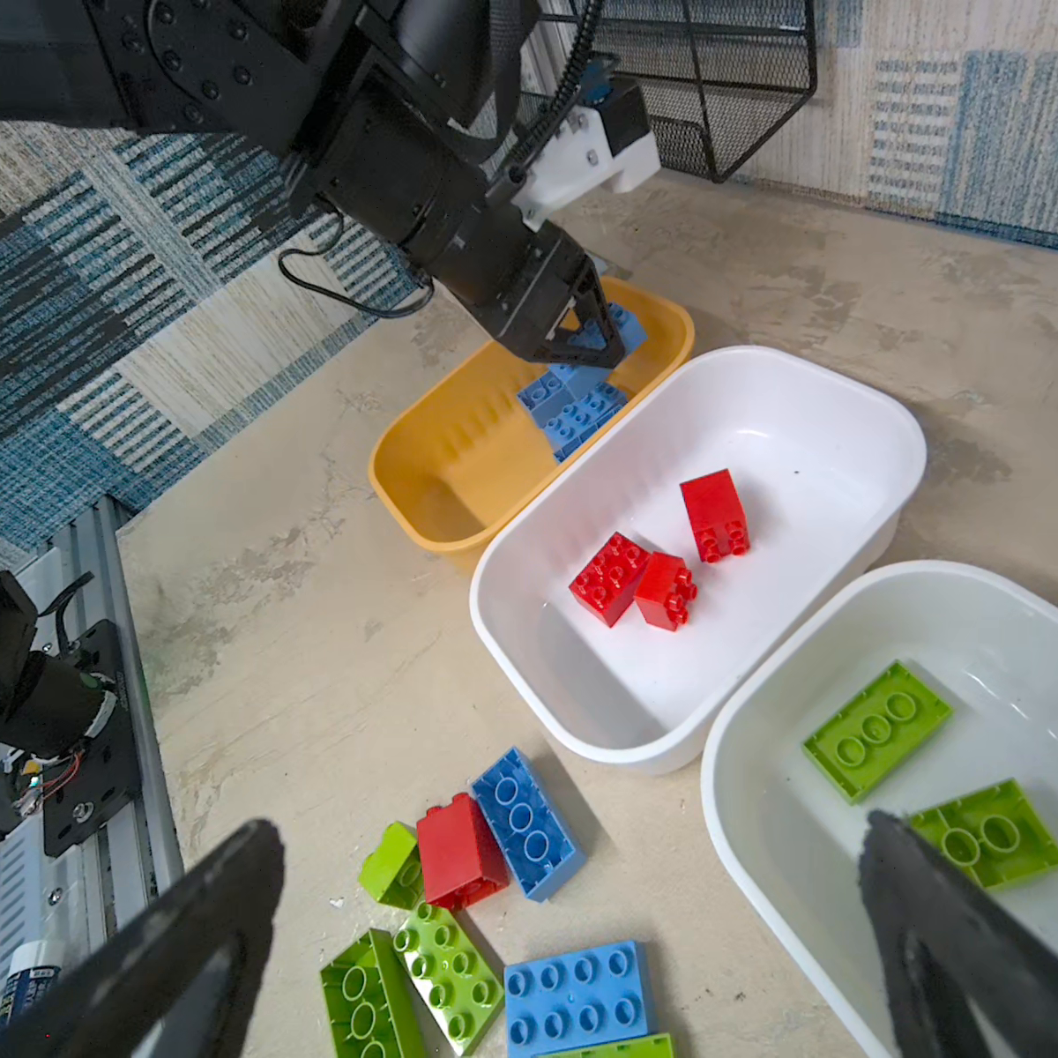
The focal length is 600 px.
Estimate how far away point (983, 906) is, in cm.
7.2
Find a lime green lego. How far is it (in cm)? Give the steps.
Pixel: (454, 979)
Edge pixels: (420, 993), (480, 957)
Size in pixels = √((480 - 420)² + (993 - 957)²) = 70 px
Physical size ≈ 3.4 cm
Depth = focal length · physical size / size in pixels = 600 · 3.4 / 70 = 29.1 cm
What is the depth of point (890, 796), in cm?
27.6
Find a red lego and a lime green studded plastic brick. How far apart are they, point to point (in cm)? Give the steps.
Red lego: pixel (460, 853), depth ≈ 30.1 cm
Lime green studded plastic brick: pixel (895, 714), depth ≈ 28.2 cm
Gap in the image plane ≈ 22.1 cm
Depth gap = 30.1 - 28.2 = 1.9 cm
Distance = √(gap in the image plane² + depth gap²) = √(22.1² + 1.9²) = 22.2 cm
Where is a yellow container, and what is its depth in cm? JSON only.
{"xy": [460, 465], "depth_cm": 50.9}
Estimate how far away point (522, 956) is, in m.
0.29
